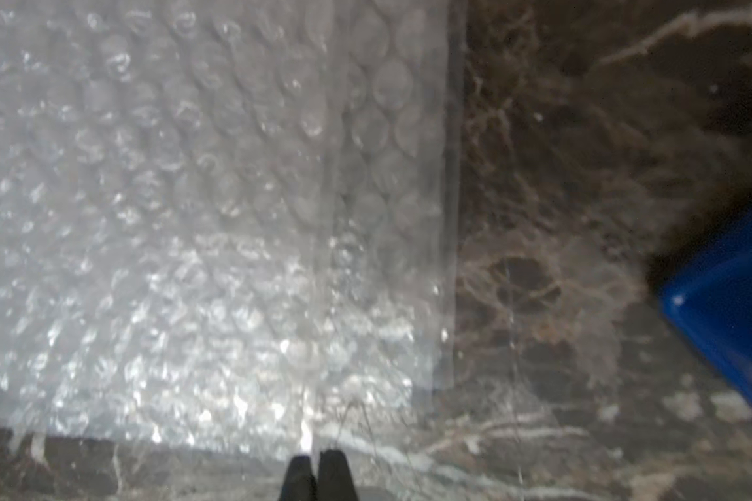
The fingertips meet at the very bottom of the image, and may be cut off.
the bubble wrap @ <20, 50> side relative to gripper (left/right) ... left
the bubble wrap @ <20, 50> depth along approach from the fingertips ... 5 cm
